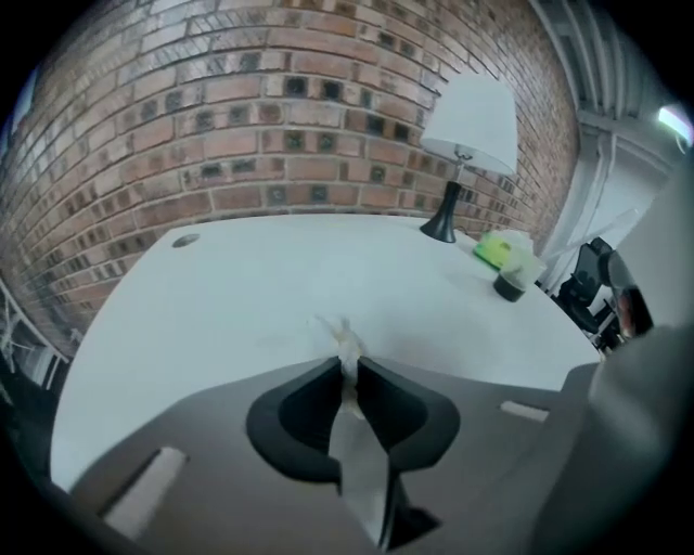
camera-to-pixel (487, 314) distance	17 centimetres.
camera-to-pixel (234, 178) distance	28 centimetres.
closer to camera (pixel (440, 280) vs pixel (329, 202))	Pixel (440, 280).
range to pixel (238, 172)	28 centimetres.
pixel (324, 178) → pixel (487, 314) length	41 centimetres.
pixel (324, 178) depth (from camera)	35 centimetres.
